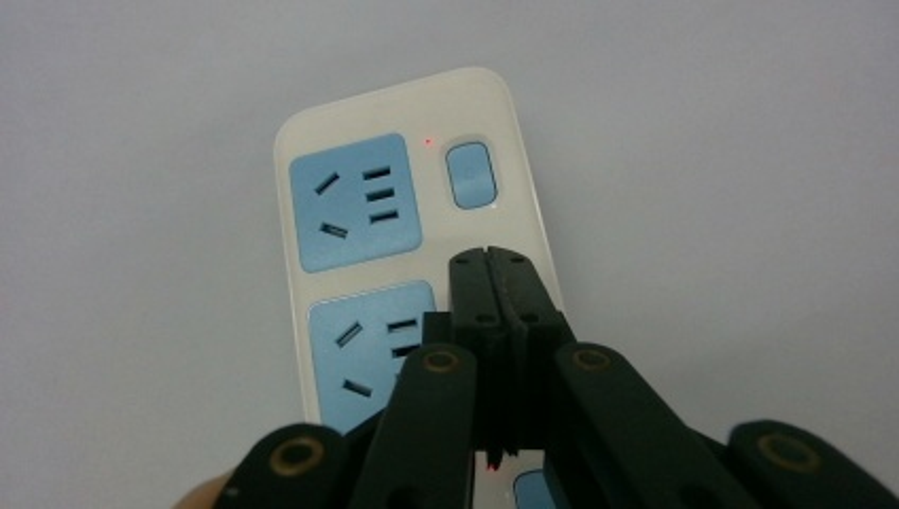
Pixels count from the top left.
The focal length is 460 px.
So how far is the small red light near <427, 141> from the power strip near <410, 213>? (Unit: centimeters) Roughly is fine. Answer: about 2 cm
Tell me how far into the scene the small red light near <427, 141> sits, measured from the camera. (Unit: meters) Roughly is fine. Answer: about 0.13 m
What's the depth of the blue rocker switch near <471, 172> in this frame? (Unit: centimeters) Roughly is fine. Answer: about 12 cm
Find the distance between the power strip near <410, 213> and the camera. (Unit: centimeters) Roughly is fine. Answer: about 12 cm
